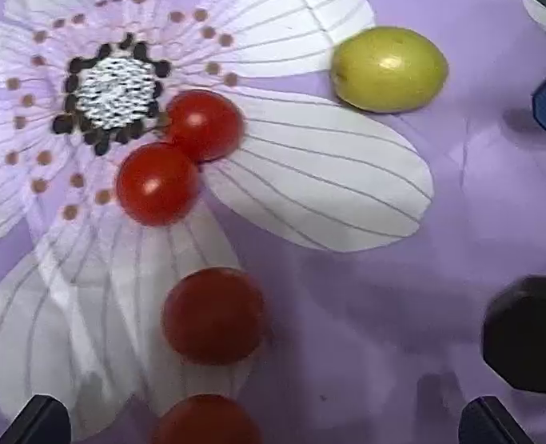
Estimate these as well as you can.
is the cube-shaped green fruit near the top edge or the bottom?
Near the top, but it's oval, not cube-shaped.
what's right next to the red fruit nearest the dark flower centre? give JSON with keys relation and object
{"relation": "next to", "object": "another red fruit"}
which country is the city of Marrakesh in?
Marrakesh is in Morocco.
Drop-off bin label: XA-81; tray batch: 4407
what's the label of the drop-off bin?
XA-81
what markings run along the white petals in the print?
Thin grey lines run along the length of the petals.
From where this photo was taken, how far away is the green fruit at [389, 69]?
Around 17.3 centimeters.
